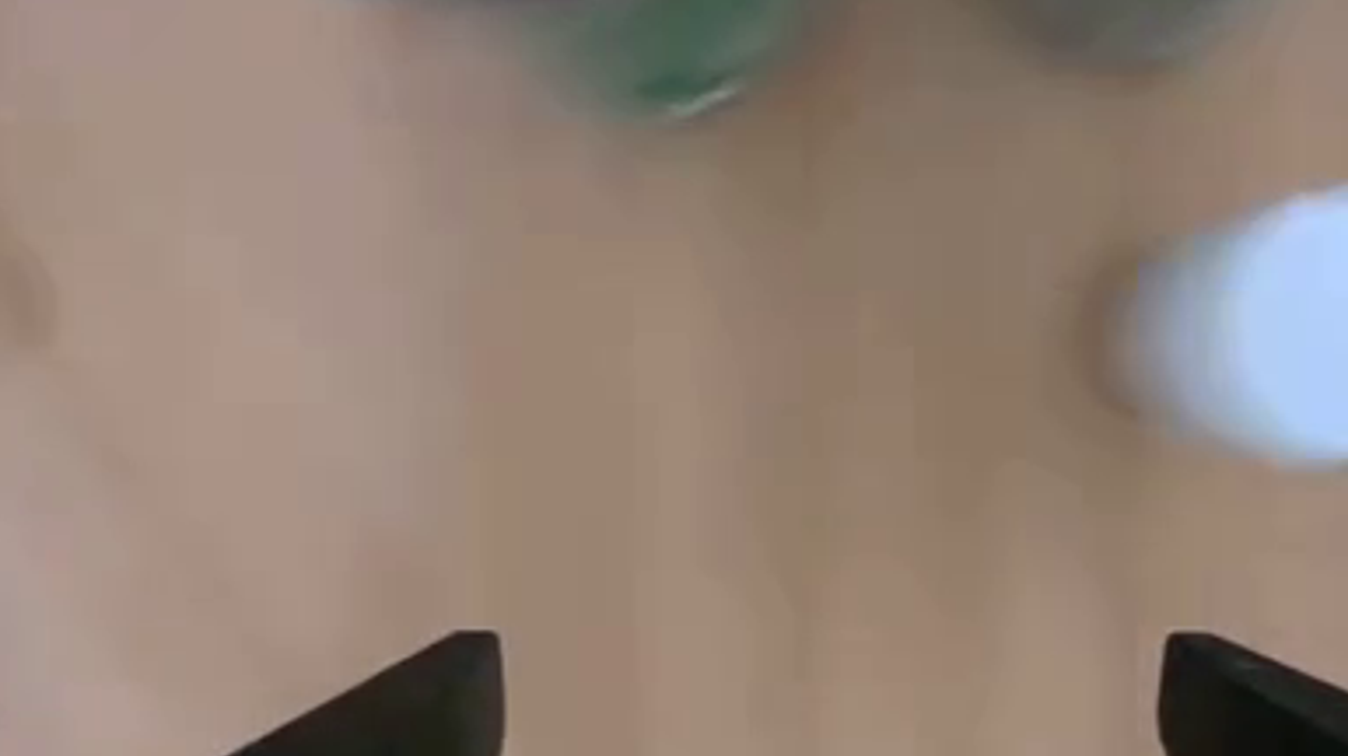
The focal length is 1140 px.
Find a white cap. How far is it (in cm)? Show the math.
Position in the image: (1311, 327)
Endpoints: (1284, 205), (1335, 462)
Apparent size = √((1335 − 1284)² + (462 − 205)²) = 262 px
Actual size ≈ 3.1 cm
Distance from the camera = focal length × actual size ÷ apparent size = 1140 × 3.1 ÷ 262 = 13.5 cm
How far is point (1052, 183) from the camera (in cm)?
20.1
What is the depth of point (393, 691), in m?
0.09
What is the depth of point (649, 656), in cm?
22.0
